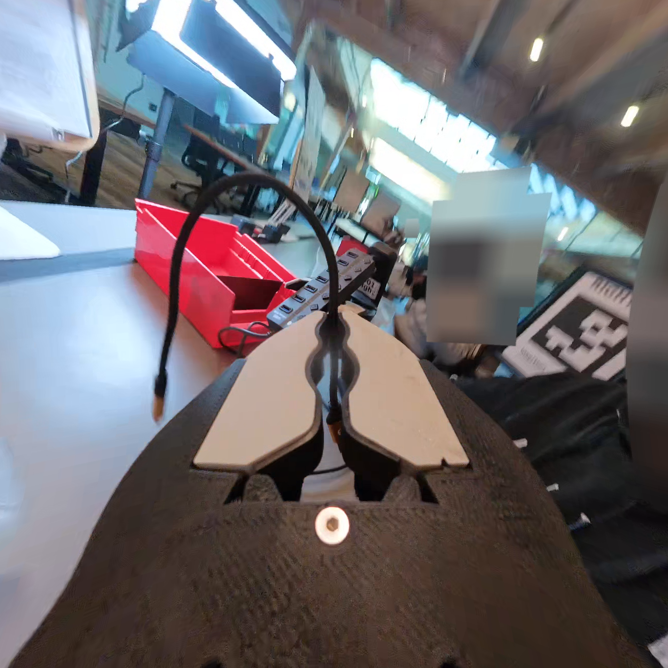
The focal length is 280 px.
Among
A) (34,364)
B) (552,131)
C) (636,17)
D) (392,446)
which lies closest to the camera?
(392,446)

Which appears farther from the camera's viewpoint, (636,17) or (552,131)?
(552,131)

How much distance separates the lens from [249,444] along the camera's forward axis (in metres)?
0.07

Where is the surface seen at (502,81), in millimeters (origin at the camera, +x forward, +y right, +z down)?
(3724, 2244, -3358)

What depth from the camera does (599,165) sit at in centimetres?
396.6

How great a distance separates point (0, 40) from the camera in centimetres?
29.9

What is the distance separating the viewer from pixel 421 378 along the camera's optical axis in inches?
3.47

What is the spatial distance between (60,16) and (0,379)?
44.0cm

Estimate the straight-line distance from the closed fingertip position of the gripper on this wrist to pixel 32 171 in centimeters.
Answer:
279.5

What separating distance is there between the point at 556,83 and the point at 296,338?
5.14 metres

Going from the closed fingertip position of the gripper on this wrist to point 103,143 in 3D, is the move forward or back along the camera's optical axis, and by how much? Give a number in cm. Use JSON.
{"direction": "forward", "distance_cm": 174.0}

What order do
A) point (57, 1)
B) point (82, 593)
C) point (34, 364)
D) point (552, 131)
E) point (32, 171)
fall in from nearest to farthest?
point (82, 593), point (34, 364), point (57, 1), point (32, 171), point (552, 131)

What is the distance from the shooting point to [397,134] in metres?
4.71

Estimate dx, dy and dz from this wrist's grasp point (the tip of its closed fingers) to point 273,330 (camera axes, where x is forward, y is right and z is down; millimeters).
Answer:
(179, -70, 5)

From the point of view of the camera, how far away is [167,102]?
0.65 metres

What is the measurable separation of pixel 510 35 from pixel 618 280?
14.134 ft

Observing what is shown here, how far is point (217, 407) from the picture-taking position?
7.7cm

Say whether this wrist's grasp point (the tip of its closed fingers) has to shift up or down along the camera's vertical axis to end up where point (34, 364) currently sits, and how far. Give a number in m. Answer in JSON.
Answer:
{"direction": "down", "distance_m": 0.038}

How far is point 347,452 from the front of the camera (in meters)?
0.08

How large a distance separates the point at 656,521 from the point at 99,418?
1.629ft

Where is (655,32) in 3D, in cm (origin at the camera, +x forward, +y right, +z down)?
(220.0, 252.5, -236.4)

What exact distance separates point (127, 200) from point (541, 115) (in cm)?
483.7

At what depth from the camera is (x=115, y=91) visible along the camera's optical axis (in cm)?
420.0

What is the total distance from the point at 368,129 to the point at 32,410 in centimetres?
599.9

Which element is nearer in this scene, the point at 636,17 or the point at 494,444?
the point at 494,444

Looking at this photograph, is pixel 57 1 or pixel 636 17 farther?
pixel 636 17

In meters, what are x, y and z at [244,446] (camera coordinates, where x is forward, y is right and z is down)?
(0.067, -0.021, 0.027)
